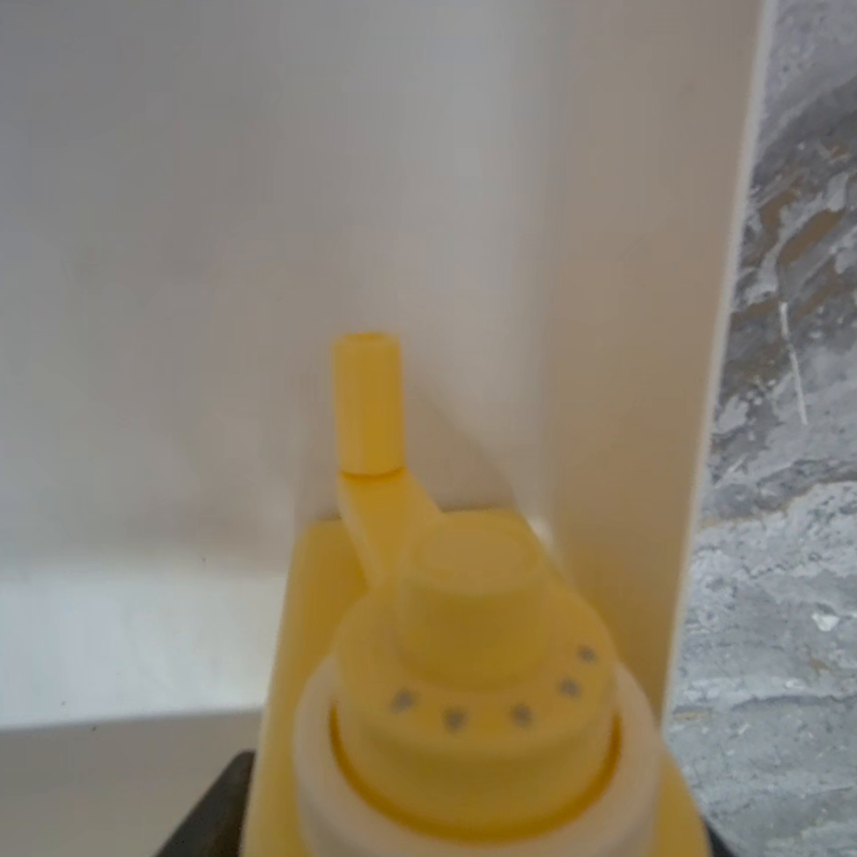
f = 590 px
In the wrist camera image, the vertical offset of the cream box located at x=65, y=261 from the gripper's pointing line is 68mm up.
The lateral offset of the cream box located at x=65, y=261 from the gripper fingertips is 61mm left.
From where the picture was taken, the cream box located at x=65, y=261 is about 97mm away.
